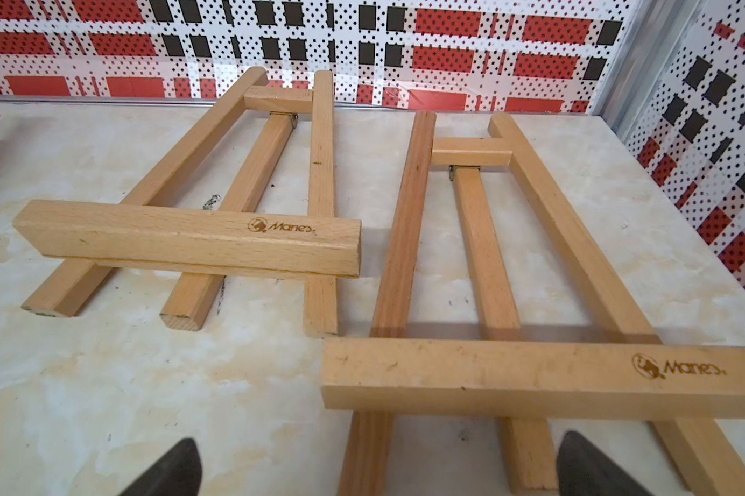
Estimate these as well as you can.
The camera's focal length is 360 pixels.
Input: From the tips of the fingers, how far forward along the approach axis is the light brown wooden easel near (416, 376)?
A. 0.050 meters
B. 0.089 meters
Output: A. 0.050 meters
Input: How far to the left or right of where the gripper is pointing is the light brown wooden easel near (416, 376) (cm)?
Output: 1.8 centimeters right
